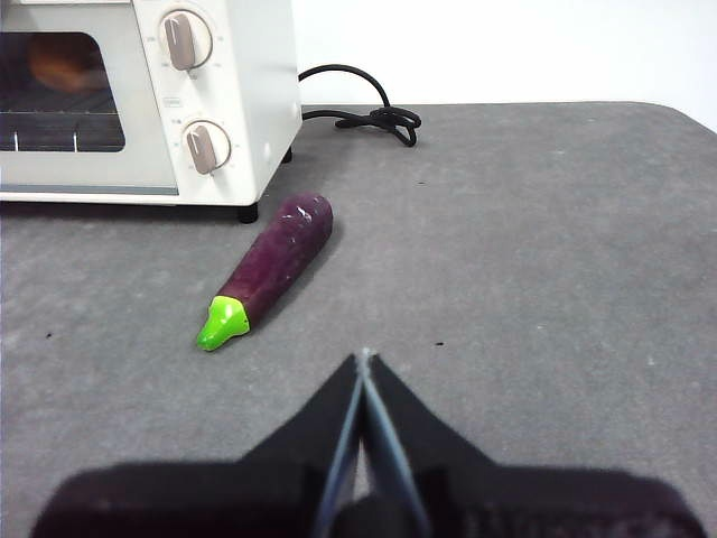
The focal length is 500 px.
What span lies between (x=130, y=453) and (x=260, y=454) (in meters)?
0.204

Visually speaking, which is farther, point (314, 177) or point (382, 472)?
point (314, 177)

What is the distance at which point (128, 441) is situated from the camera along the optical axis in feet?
0.836

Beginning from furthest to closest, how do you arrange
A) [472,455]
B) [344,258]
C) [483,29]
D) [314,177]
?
1. [483,29]
2. [314,177]
3. [344,258]
4. [472,455]

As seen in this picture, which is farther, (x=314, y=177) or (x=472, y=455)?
(x=314, y=177)

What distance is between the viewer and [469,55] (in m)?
0.719

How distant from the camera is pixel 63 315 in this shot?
1.113 ft

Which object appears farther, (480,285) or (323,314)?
(480,285)

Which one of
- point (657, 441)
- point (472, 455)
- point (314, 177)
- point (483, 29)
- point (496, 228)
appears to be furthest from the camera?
point (483, 29)

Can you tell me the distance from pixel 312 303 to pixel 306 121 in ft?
1.357

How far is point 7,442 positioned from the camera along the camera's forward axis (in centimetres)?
25.3

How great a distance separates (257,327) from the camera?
327mm

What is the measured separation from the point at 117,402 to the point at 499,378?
0.212 meters

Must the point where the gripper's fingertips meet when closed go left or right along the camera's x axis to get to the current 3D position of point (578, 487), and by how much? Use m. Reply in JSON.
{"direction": "right", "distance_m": 0.023}

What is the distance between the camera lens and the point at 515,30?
697 millimetres

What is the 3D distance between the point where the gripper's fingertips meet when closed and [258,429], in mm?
150

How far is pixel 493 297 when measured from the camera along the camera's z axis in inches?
13.88

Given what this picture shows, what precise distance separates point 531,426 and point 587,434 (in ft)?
0.089

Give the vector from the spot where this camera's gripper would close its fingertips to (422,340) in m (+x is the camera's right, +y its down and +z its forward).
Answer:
(0.035, 0.020, 0.183)

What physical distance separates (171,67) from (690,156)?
54.1 centimetres

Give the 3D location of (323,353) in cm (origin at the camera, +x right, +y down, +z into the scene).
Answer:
(-2.7, 5.3, 30.7)

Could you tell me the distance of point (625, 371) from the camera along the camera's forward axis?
293 mm

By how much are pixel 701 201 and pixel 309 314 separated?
388 mm

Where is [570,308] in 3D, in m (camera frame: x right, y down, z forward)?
(0.137, 0.028, 0.342)

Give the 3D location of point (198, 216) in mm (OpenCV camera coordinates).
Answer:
(-152, -45, 456)

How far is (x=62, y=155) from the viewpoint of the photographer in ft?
1.326

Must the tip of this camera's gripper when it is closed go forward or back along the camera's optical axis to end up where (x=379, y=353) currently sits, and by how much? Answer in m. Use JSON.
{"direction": "forward", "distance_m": 0.173}
